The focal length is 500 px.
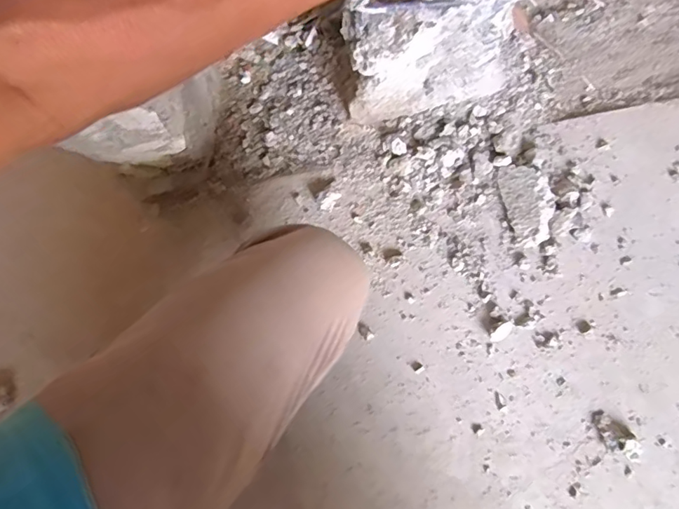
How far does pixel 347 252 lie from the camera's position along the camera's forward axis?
0.472 m

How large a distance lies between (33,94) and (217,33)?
0.101m

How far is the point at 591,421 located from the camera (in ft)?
1.939

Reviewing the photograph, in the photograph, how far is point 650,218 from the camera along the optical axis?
62.6 centimetres

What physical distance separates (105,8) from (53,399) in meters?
0.278

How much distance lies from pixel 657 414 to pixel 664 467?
0.061 meters

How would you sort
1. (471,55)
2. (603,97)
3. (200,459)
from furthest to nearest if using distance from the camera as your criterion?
(603,97) > (471,55) > (200,459)

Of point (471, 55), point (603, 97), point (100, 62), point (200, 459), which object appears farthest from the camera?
point (603, 97)

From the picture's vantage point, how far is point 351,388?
0.616 meters

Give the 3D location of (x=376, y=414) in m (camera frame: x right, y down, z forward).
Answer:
(0.046, 0.196, 0.609)

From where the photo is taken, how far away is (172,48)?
284 mm

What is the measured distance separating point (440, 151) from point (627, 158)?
0.251 m

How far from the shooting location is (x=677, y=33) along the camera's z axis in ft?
2.243

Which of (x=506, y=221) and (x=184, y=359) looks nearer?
(x=184, y=359)

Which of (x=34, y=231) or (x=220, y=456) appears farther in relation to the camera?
(x=34, y=231)

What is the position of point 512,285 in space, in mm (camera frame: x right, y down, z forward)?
(222, 40, 627)

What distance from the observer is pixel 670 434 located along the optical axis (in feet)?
1.908

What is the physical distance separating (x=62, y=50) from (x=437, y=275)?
48.0 cm

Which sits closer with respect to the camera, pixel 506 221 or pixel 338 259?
pixel 338 259

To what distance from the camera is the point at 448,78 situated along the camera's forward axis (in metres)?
0.625

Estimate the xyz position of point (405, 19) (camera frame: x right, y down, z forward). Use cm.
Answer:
(6.7, -23.6, 49.7)

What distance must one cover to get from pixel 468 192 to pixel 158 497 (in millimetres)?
484

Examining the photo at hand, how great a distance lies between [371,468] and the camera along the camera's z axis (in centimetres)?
59.6
